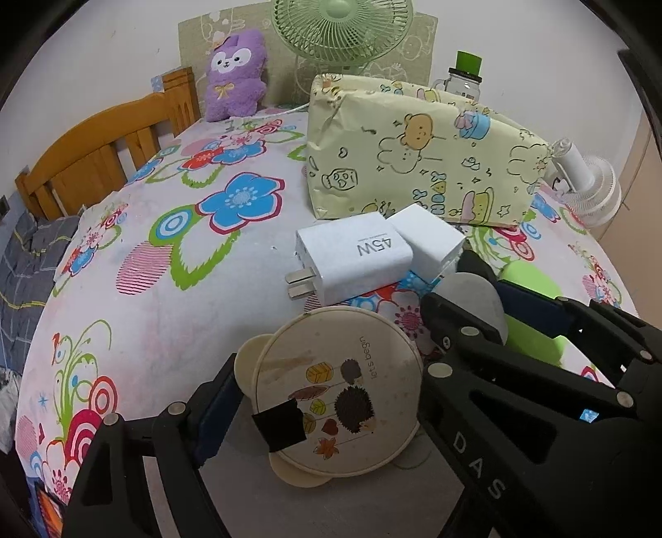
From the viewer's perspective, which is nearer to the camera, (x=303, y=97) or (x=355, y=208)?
(x=355, y=208)

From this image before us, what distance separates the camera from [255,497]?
8.1 cm

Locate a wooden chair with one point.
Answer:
(103,149)

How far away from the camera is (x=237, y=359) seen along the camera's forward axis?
9.3 cm

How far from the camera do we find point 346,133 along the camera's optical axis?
0.13 metres

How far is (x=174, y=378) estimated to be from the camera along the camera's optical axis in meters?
0.11

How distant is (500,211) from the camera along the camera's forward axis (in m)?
0.18

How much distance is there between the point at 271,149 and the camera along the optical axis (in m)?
0.28

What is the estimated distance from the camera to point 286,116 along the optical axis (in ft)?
1.28

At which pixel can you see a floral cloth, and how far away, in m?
(165, 289), 0.147 m

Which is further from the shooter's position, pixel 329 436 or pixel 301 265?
pixel 301 265

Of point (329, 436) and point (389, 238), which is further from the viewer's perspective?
point (389, 238)

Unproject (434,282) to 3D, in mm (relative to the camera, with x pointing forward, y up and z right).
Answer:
(157, 4, 65)

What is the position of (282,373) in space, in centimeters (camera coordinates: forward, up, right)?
(9.3, -3.2, -2.0)

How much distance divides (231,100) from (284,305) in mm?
474

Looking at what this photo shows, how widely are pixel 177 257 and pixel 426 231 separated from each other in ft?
0.58

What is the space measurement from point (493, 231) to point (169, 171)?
1.273ft

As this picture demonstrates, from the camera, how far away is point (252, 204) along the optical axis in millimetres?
205

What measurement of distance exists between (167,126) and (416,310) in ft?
2.32
